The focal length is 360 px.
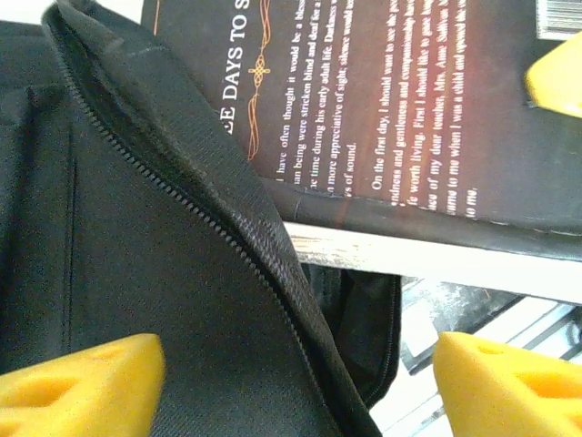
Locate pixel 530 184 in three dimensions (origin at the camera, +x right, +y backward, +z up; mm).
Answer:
(82, -121, 11)

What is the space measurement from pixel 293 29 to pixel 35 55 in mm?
185

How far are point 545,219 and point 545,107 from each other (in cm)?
3.8

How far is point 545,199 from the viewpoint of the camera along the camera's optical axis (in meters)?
0.12

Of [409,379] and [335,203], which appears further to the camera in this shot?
[409,379]

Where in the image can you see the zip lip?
(205, 208)

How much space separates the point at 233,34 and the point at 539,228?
138mm

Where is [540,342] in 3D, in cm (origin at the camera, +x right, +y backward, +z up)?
(24.4, -34.7, -12.2)

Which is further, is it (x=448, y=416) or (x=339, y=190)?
(x=339, y=190)

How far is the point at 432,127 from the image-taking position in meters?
0.13

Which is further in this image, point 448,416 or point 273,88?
point 273,88

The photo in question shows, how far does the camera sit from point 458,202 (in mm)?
126

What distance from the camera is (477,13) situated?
0.437 ft

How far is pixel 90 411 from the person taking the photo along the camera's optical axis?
63 mm

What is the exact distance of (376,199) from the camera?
132 mm

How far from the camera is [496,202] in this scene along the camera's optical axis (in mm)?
123

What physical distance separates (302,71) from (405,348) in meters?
0.27

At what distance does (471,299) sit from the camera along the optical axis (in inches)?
13.49
